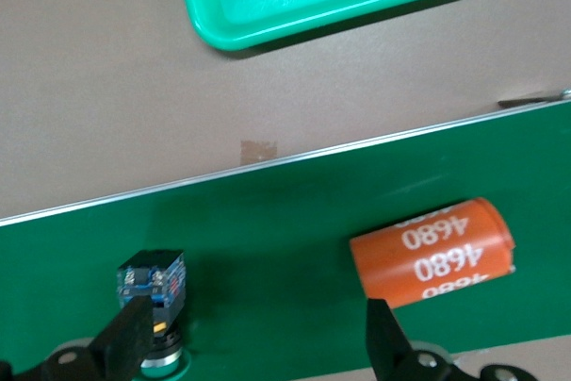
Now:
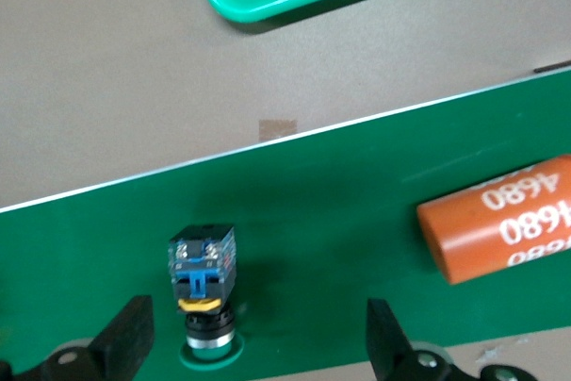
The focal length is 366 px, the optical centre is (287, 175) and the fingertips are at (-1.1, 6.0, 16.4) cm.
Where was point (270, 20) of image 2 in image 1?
[253, 48]
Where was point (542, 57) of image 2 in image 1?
[506, 91]
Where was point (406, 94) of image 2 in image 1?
[380, 121]
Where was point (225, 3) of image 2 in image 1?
[210, 31]
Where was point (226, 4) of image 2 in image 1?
[211, 32]
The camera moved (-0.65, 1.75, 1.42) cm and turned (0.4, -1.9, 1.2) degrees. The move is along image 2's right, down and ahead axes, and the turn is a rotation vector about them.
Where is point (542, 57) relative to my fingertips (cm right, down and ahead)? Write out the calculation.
In image 1: (506, 91)
Lens distortion: small
Corrected for the turn = (506, 91) rotated by (-0.4, 1.9, -1.2) degrees = (521, 87)
Shift in y = 87 − 57 = 30 px
Pixels from centre = 87 − 175 = -88 px
Depth = (focal length × move down − pixels from centre × move ahead) / shift = (366 × 1.75 − (-88) × 1.42) / 30 = (640.5 − (-124.96)) / 30 = 765.46 / 30 = 25.5 cm
Right of the camera ≈ 18.0 cm
Down from the camera ≈ -8.3 cm
Offset = (right, down, depth) − fingertips = (18.0, -8.3, 25.5) − (-1.1, 6.0, 16.4) = (19.1, -14.3, 9.1) cm
Would the fingertips close on that exact spot? no
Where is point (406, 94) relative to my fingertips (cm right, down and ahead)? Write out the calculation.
In image 1: (380, 121)
Lens distortion: small
Corrected for the turn = (380, 121) rotated by (-0.4, 1.9, -1.2) degrees = (392, 121)
Shift in y = 121 − 94 = 27 px
Pixels from centre = 121 − 175 = -54 px
Depth = (focal length × move down − pixels from centre × move ahead) / shift = (366 × 1.75 − (-54) × 1.42) / 27 = (640.5 − (-76.68)) / 27 = 717.18 / 27 = 26.6 cm
Right of the camera = (x − centre x) × depth / focal length = (406 − 287) × 26.6 / 366 = 8.6 cm
Down from the camera = (y − centre y) × depth / focal length = (94 − 175) × 26.6 / 366 = -5.9 cm
Offset = (right, down, depth) − fingertips = (8.6, -5.9, 26.6) − (-1.1, 6.0, 16.4) = (9.7, -11.9, 10.2) cm
Would the fingertips close on that exact spot? no
